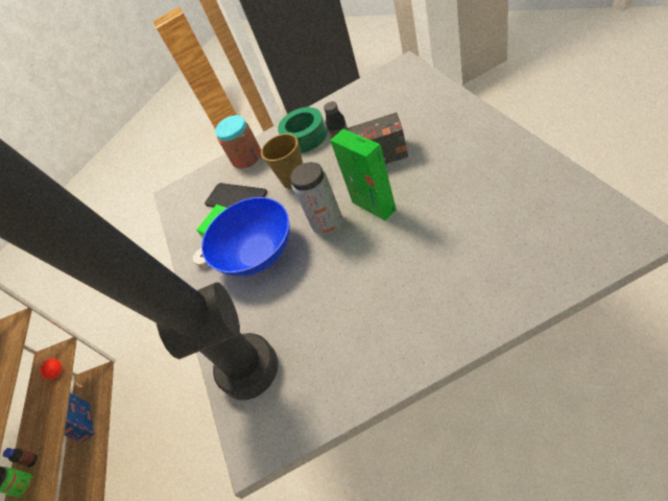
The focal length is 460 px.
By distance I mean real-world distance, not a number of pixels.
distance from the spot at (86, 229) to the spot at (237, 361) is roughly 14.9 inches
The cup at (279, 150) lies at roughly 41.0 inches from the camera.
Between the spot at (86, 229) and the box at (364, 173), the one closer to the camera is the spot at (86, 229).
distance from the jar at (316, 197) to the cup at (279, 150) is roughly 9.8 inches
